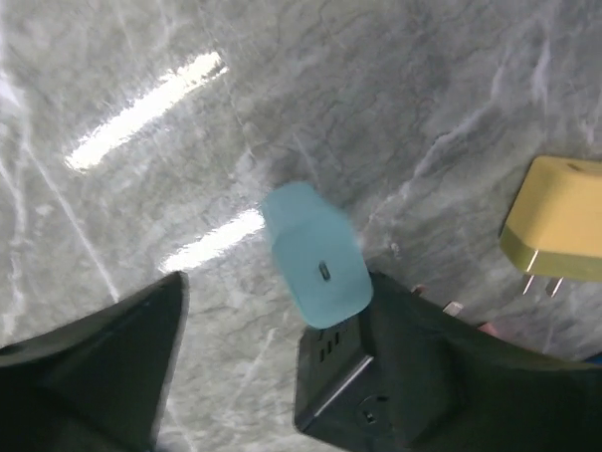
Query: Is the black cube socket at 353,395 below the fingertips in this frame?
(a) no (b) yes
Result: b
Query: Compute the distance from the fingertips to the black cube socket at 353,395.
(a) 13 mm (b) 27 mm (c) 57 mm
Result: c
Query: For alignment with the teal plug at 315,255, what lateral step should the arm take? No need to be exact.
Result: Right 13 mm.
